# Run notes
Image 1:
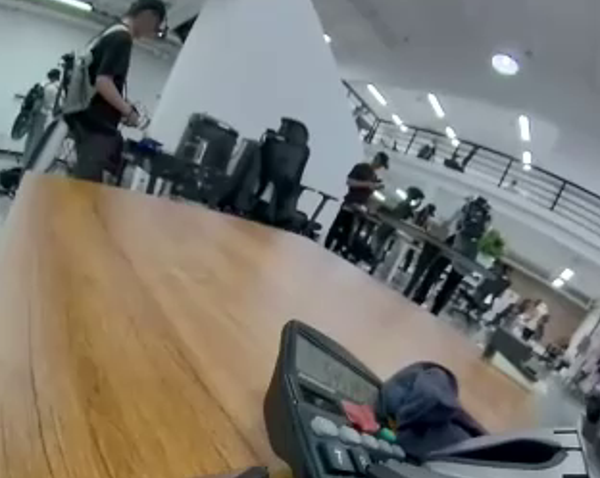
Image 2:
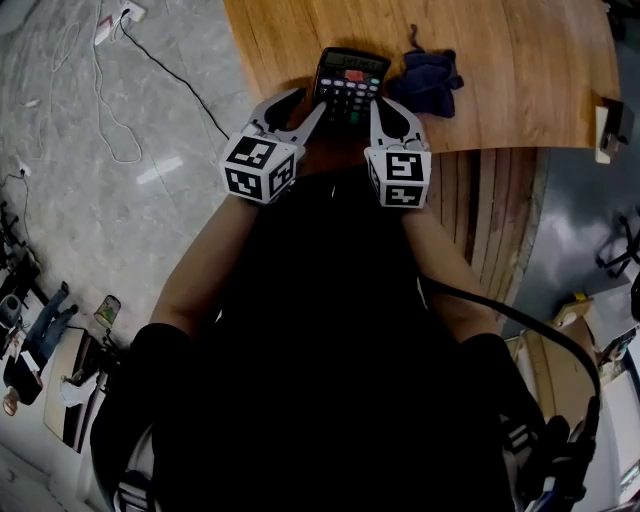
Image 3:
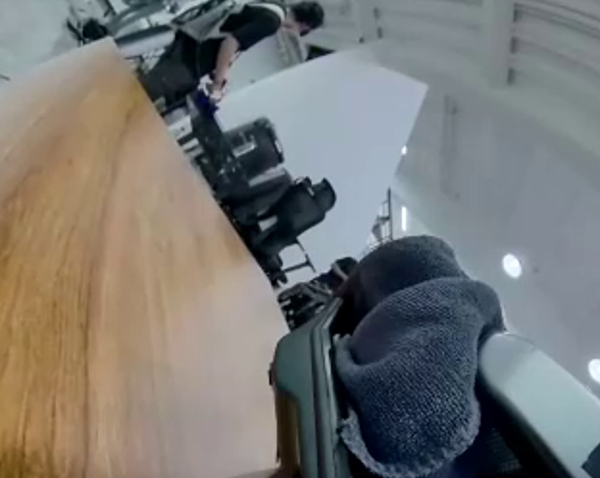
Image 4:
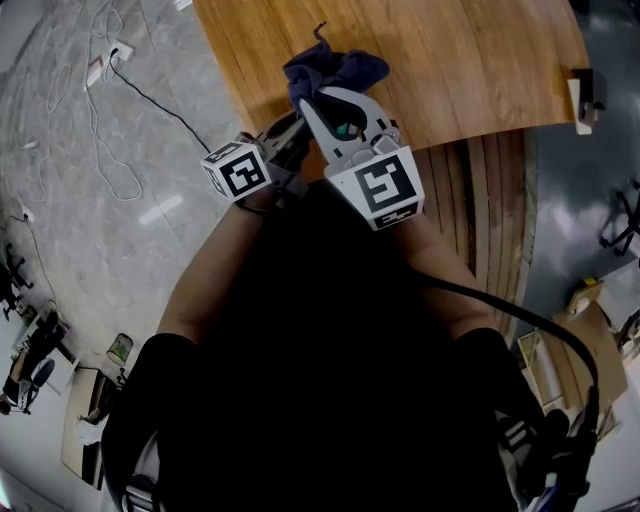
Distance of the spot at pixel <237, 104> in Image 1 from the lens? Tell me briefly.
Looks like 348.6 cm.
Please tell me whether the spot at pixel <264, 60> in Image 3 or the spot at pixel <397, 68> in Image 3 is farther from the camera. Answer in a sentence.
The spot at pixel <264, 60> in Image 3 is deeper.
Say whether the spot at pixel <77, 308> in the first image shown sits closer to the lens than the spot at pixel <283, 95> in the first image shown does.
yes
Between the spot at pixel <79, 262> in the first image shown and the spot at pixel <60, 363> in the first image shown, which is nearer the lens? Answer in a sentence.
That would be the spot at pixel <60, 363> in the first image shown.
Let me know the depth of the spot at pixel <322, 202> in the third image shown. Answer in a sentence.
Its depth is about 227.3 cm.
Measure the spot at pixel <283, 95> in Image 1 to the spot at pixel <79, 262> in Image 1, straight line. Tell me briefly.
Around 421.5 cm.
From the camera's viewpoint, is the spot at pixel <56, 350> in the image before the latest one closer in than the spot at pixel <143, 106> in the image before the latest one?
yes
